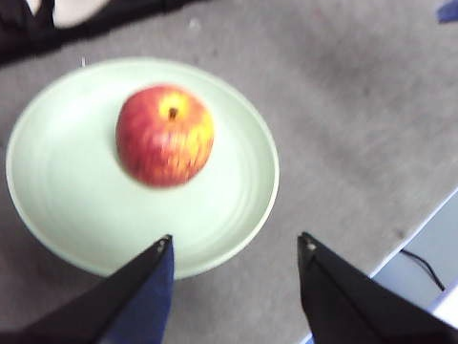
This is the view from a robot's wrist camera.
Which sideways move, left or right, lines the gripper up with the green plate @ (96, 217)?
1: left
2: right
1
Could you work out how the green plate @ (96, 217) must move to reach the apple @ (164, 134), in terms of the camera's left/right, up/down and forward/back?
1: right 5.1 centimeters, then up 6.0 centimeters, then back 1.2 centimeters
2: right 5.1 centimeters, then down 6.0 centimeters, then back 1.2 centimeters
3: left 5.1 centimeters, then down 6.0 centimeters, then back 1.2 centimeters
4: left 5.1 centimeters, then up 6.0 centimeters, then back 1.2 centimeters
1
